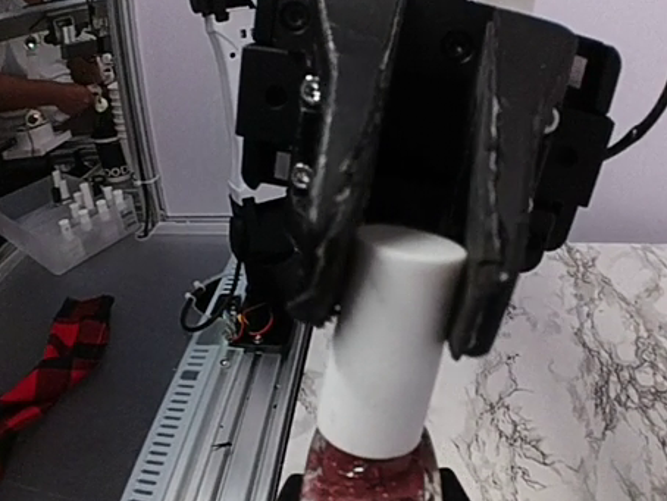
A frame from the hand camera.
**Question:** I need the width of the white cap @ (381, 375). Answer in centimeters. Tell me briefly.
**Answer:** About 1.4 cm, judging by the image.

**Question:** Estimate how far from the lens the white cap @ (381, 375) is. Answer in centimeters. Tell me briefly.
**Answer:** 6.3 cm.

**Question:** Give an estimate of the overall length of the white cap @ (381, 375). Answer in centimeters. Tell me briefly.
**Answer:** Around 3.1 cm, longest side.

